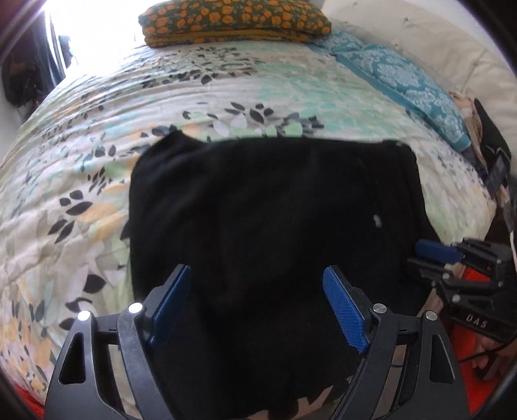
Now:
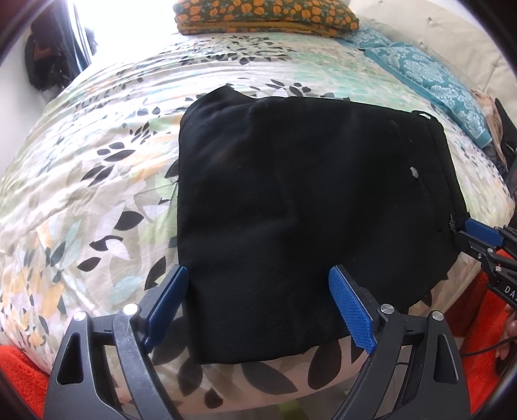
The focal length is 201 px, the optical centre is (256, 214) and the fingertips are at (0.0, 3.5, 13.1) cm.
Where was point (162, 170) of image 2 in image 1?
[117, 231]
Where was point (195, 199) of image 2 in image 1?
[147, 270]
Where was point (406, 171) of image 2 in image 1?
[369, 219]
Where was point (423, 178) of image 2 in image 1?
[387, 225]
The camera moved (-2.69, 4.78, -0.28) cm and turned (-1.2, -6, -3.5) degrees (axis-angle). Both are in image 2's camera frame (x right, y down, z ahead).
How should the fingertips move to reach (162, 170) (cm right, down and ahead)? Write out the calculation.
Same point in image 1: (117, 231)
Lens distortion: too large to triangulate
Depth ≈ 17.9 cm
Right of the camera ≈ -9.4 cm
Down from the camera ≈ -4.4 cm
Offset = (right, down, depth) - fingertips = (-9.4, -4.4, 17.9) - (0.0, 3.5, 13.1) = (-9.4, -7.9, 4.8) cm
Would closing now pinch that exact spot? no
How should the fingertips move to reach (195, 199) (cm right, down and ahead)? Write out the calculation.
Same point in image 1: (147, 270)
Lens distortion: too large to triangulate
Depth ≈ 14.1 cm
Right of the camera ≈ -4.5 cm
Down from the camera ≈ -1.1 cm
Offset = (right, down, depth) - fingertips = (-4.5, -1.1, 14.1) - (0.0, 3.5, 13.1) = (-4.5, -4.6, 1.0) cm
Would closing now pinch that exact spot? no
